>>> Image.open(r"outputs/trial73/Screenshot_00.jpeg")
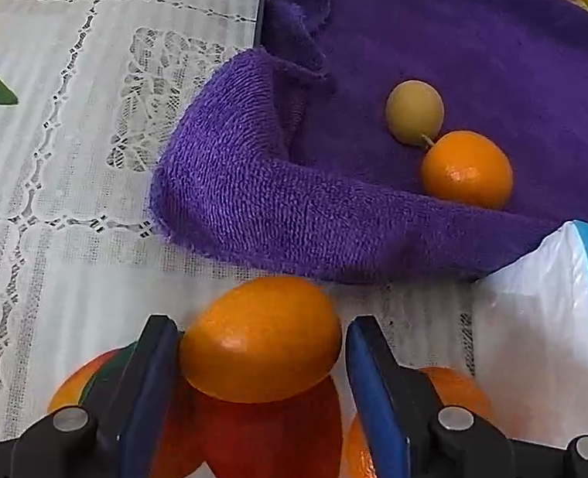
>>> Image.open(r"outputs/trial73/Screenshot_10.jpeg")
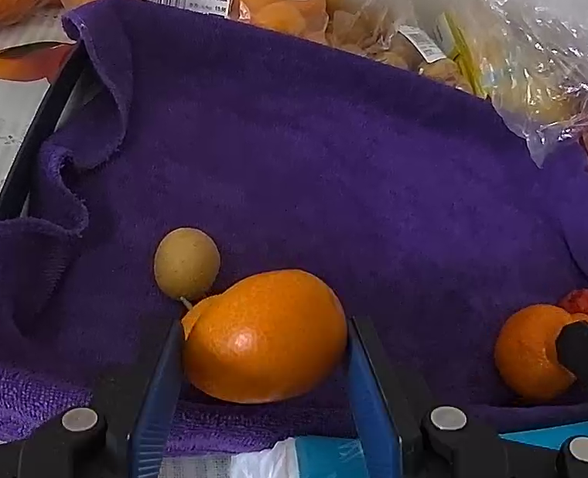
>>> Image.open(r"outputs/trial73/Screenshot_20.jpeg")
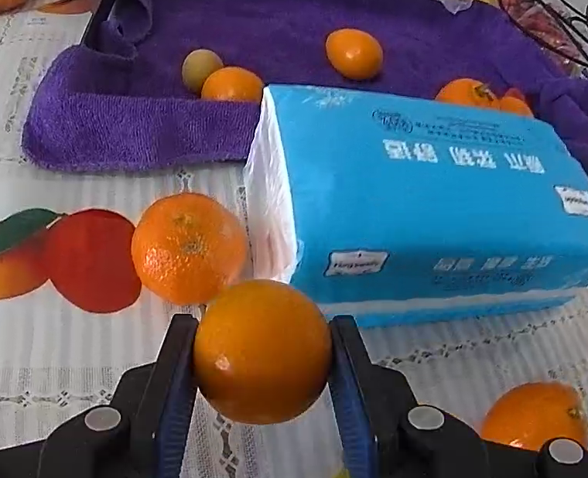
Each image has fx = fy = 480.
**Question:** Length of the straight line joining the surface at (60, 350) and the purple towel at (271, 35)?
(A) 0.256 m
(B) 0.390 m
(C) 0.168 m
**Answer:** A

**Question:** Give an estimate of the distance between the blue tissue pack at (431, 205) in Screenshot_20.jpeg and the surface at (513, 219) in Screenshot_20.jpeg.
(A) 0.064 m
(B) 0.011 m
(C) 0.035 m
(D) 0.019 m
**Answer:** C

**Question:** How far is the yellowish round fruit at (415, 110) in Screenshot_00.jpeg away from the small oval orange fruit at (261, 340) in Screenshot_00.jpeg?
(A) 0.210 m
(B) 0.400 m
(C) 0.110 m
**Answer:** C

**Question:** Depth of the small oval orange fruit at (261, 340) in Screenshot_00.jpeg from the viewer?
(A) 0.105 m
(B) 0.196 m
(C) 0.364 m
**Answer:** A

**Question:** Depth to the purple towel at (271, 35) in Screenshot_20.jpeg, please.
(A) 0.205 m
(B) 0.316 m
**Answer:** B

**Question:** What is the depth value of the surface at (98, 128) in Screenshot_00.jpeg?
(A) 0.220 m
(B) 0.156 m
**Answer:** B

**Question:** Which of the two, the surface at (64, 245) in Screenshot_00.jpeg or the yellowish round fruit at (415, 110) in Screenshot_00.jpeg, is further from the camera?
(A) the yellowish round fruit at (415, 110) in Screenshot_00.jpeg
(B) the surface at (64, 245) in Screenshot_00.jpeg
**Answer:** A

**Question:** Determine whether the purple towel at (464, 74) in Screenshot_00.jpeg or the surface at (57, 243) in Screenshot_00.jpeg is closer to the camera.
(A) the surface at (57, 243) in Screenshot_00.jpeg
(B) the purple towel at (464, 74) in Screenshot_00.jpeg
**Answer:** A

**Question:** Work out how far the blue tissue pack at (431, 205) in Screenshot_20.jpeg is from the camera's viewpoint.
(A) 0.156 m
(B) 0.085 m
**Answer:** A

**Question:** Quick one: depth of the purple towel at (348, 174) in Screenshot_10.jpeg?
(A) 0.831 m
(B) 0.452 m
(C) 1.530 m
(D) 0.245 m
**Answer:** D

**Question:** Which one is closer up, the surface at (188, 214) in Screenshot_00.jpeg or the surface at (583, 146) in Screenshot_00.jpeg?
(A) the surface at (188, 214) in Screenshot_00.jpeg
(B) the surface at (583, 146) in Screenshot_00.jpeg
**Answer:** A

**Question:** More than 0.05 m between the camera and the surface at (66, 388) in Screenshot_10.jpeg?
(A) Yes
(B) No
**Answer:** A

